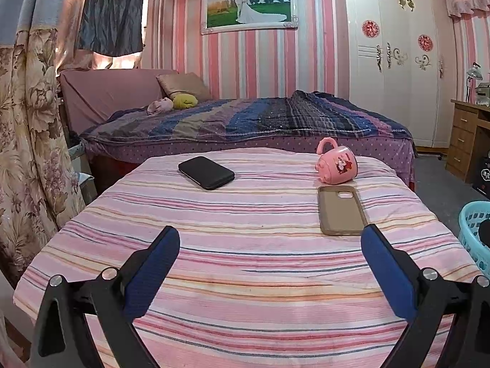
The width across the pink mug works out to 8.3 centimetres.
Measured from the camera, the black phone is 50.4 centimetres away.
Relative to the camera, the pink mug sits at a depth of 44.2 centimetres.
